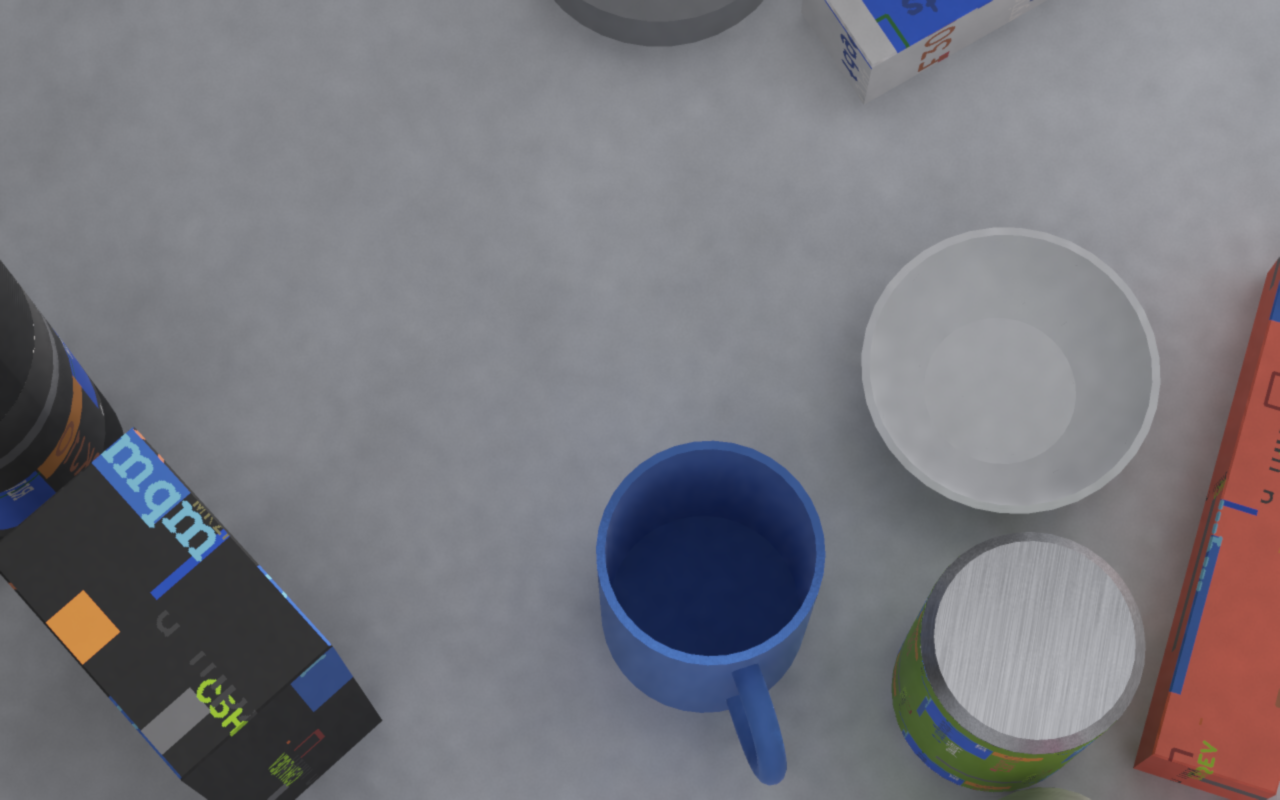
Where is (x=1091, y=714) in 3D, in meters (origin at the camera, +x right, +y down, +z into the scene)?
(0.147, 0.102, 0.816)

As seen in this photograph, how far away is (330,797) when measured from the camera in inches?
36.18

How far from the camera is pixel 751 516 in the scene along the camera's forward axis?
36.38 inches

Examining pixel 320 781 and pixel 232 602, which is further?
pixel 320 781

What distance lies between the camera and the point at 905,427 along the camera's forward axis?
94.2 centimetres

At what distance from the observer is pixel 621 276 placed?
3.194 ft

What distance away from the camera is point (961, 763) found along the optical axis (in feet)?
2.865

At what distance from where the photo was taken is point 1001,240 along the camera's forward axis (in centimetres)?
94.5

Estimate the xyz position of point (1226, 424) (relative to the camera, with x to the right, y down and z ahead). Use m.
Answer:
(0.223, 0.009, 0.955)

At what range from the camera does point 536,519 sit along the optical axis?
3.108ft

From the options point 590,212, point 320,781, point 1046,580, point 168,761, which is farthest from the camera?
point 590,212

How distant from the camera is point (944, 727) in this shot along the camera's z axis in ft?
2.764

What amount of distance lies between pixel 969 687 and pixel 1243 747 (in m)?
0.129

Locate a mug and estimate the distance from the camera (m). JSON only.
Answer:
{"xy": [711, 585], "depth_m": 0.936}

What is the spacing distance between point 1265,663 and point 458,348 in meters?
0.322

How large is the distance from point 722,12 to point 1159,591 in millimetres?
279

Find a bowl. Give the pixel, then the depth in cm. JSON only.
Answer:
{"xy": [1010, 370], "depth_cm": 95.9}

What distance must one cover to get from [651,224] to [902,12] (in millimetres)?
126

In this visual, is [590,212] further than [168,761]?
Yes
